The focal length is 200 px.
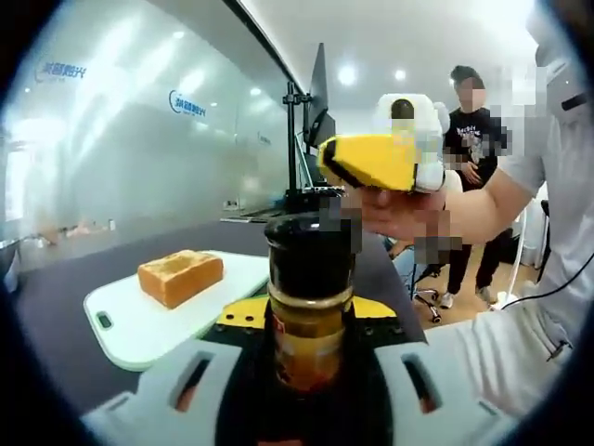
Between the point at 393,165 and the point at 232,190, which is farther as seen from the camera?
the point at 232,190

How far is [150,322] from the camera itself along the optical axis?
0.414 ft

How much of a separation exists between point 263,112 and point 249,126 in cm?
28.1

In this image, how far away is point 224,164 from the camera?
3.205 ft

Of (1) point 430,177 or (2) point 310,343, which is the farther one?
(1) point 430,177

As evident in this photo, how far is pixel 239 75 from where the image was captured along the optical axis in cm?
101.4

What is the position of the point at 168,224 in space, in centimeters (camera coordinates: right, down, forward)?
(-52.4, 3.9, 63.3)

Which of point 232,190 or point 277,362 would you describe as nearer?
point 277,362

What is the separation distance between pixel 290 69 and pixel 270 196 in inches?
64.16

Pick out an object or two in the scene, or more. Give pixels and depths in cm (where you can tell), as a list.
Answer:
- pepper jar (309,297): 7.2 cm
- white cutting board (139,325)
- dark table (46,316)

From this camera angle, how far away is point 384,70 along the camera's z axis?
1817 millimetres

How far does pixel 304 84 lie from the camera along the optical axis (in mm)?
2260

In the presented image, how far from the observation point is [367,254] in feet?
1.100

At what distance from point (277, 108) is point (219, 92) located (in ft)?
2.887

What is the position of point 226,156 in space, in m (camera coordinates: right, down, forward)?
(-0.420, -0.320, 0.995)

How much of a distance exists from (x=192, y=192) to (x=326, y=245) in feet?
2.817

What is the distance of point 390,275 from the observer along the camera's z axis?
0.793ft

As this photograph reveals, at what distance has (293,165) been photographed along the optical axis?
3.195 feet
